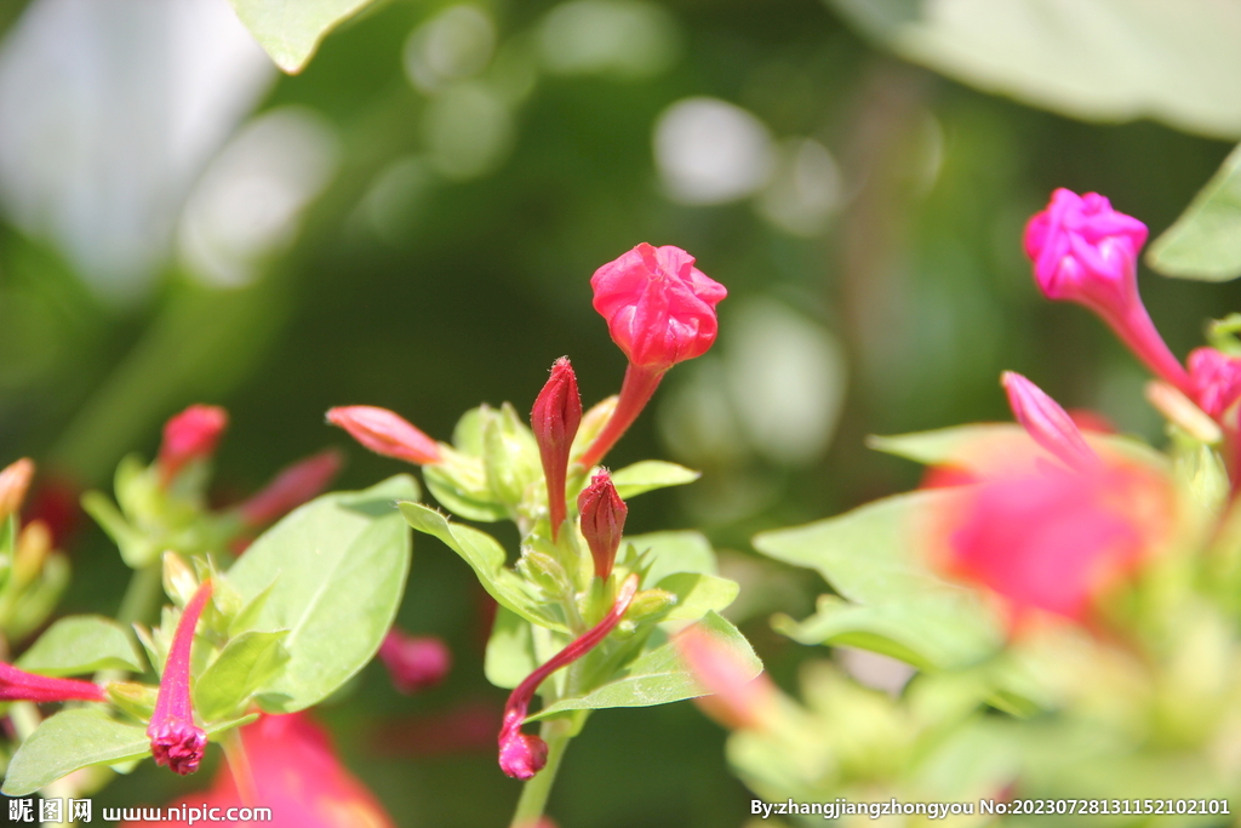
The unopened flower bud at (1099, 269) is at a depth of 0.305 m.
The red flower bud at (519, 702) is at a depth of 0.271 m.
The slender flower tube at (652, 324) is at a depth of 0.281 m.
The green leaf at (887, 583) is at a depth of 0.290 m.
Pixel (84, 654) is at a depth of 0.292 m.
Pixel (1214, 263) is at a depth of 0.290 m.
